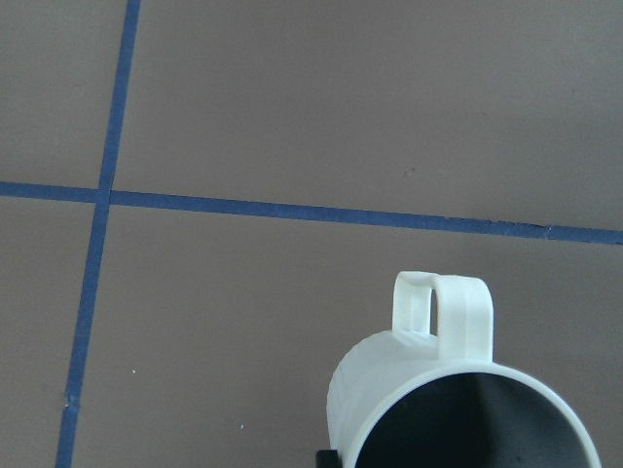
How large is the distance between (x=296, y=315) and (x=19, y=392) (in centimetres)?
18.4

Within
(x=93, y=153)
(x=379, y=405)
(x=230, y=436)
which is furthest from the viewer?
(x=93, y=153)

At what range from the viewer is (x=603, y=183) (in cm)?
31.6

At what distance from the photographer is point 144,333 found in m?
0.296

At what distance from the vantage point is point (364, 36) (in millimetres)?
327

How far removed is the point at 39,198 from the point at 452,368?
283 millimetres

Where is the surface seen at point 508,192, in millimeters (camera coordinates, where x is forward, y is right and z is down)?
(314, 136, -31)

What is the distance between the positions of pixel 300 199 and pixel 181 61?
0.131 m

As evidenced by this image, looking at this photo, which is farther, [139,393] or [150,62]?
[150,62]

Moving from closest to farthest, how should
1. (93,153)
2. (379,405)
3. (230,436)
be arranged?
(379,405) < (230,436) < (93,153)

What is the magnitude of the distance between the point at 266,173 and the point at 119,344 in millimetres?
149

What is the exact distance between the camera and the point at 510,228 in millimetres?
310

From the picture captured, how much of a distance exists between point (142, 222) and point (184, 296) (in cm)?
5.8

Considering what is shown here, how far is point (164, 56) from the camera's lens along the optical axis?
32.2 centimetres

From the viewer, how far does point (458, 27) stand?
1.081 feet

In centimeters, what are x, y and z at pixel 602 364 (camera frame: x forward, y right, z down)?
(29.9, 19.2, 8.4)

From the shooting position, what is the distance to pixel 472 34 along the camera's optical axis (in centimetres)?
32.9

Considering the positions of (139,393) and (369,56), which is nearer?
(139,393)

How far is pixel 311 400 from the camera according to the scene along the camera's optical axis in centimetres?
29.2

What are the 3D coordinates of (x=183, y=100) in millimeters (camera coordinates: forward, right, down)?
(318, -90, -95)

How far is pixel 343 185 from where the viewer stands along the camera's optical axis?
1.023 ft

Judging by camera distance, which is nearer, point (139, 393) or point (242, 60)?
point (139, 393)

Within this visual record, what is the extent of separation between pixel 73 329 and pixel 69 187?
0.095 meters
